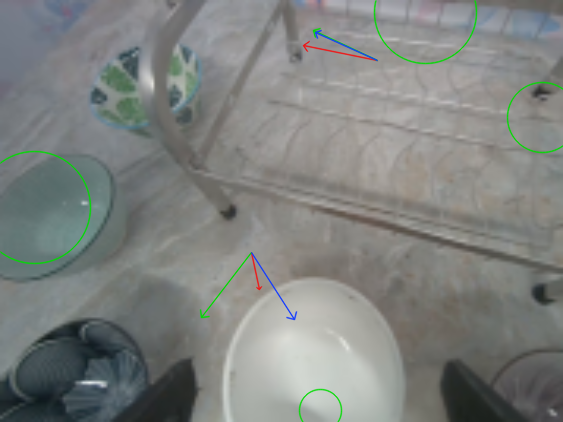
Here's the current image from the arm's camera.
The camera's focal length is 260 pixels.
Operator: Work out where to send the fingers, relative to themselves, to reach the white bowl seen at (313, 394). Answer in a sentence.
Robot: The move that takes the tool tip to the white bowl seen at (313, 394), in its own frame, is 0.3 cm left, 12.4 cm down and 7.0 cm forward.
